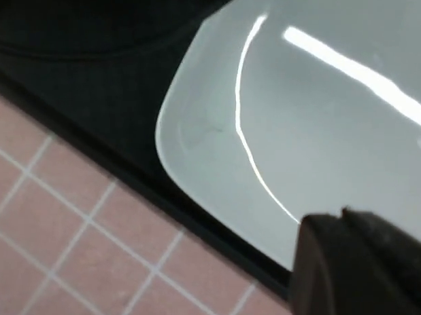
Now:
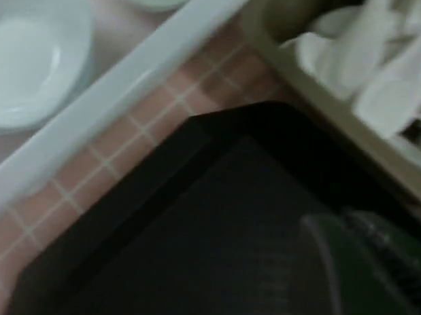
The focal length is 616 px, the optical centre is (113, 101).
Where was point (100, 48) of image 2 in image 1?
out of view
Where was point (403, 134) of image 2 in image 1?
out of view
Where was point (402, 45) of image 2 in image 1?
out of view
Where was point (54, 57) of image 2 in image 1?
out of view
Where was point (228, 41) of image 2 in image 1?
out of view
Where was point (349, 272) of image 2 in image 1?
on the gripper
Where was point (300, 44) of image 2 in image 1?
out of view
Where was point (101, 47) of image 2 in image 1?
out of view
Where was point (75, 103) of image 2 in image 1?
out of view
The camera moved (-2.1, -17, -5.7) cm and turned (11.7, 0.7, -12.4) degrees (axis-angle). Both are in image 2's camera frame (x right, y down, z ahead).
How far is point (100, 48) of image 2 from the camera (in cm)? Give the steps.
Match in image 1: out of view, so can't triangulate
Depth by eye ≈ 51.5 cm
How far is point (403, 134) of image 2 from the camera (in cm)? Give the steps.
Match in image 1: out of view, so can't triangulate
Depth by eye ≈ 44.8 cm
